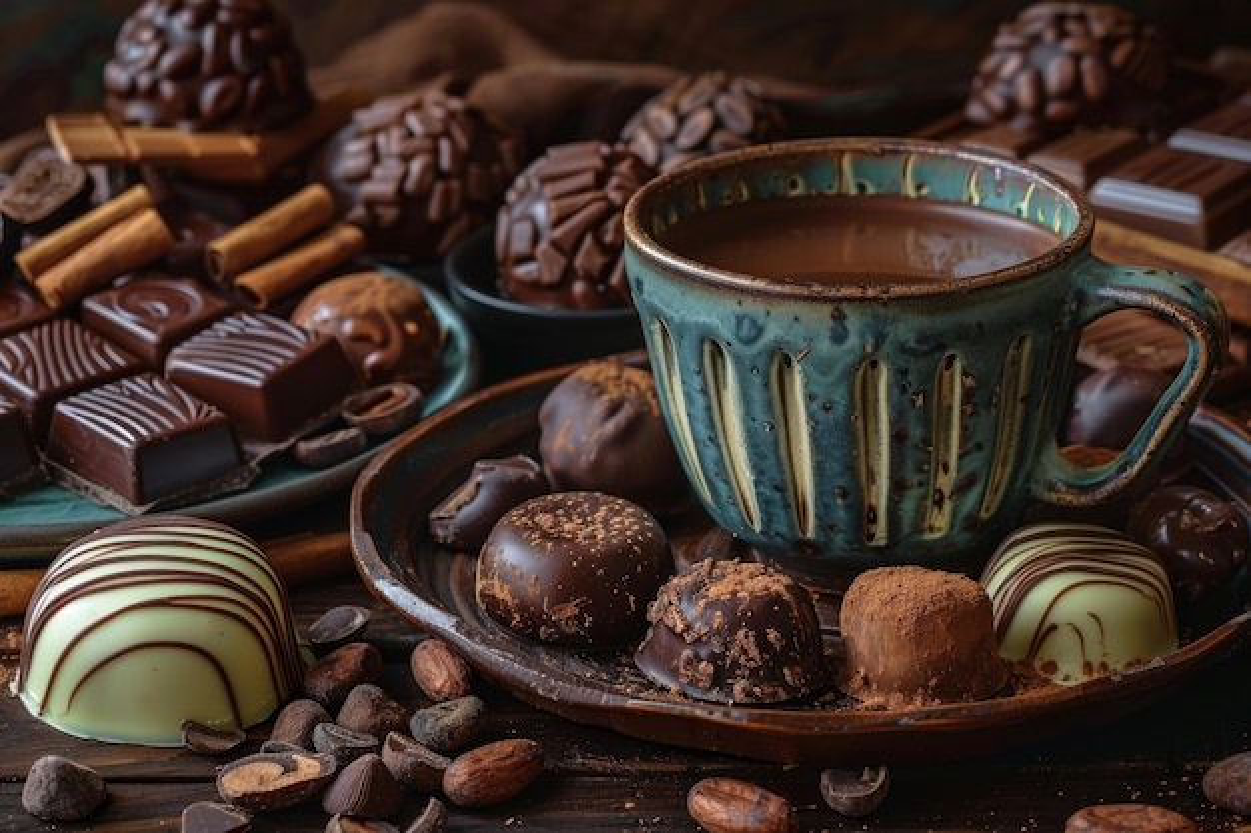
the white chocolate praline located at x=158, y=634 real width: 1.5 in.
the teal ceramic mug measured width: 3.9 in.
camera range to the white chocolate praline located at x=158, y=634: 16.6 in.
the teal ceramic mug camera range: 16.0 in.
